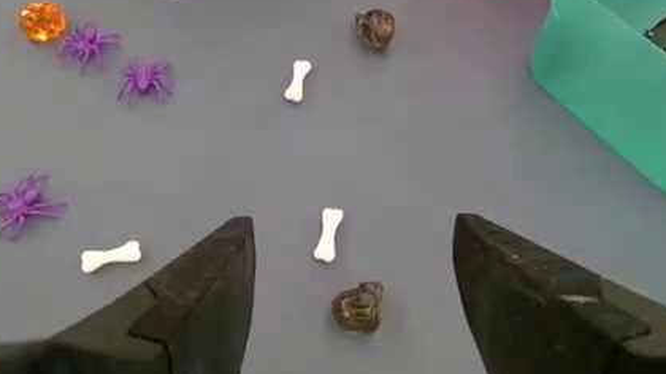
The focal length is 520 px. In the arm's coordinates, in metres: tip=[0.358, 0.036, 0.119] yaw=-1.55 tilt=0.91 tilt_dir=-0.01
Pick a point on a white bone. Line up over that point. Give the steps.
White bone: pixel (124, 254)
Spot straight below the gripper: (317, 358)
Error right in the image ≈ -0.084 m
Error up in the image ≈ 0.041 m
Image right, in the arm's axes = (cos(yaw), sin(yaw)) = (cos(-1.55), sin(-1.55)) = (0.021, -1.000)
Image up, in the arm's axes = (-sin(yaw), cos(yaw)) = (1.000, 0.021)
Move = error right * image right + error up * image up = -0.084 * (0.021, -1.000) + 0.041 * (1.000, 0.021) = (0.039, 0.085) m
Goal = tip + move = (0.358, 0.036) + (0.039, 0.085) = (0.397, 0.121) m
Distance to move = sqrt(0.039^2 + 0.085^2) = 0.094 m
Already lined up (within 0.02 m)? 0.094 >= 0.02, so no
